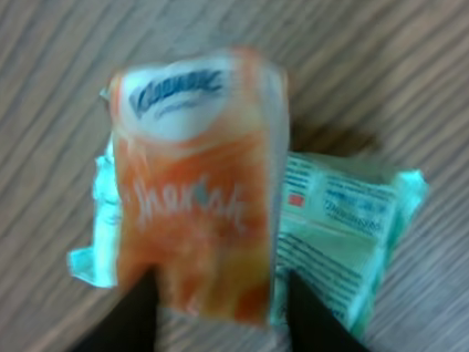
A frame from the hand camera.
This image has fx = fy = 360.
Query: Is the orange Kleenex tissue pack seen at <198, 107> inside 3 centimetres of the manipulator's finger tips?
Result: No.
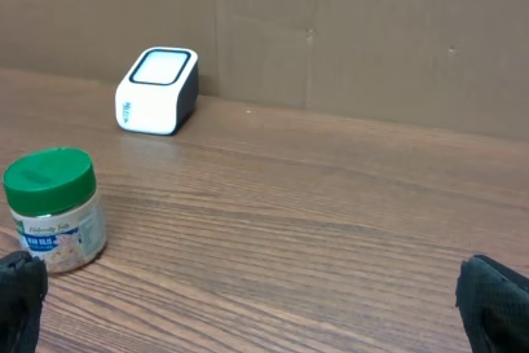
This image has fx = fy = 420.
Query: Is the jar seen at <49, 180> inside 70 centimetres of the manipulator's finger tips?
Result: Yes.
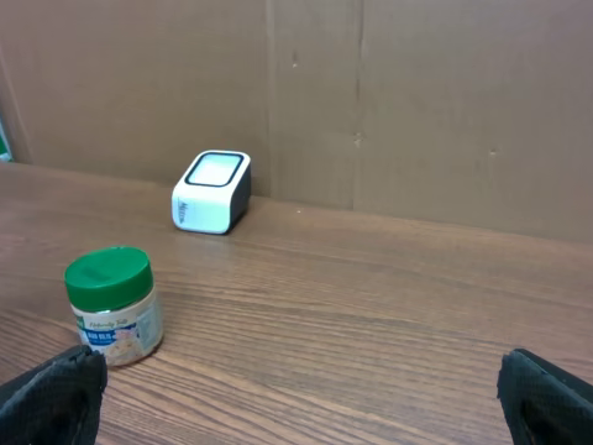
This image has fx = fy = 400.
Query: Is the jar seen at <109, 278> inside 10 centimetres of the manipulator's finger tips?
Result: No.
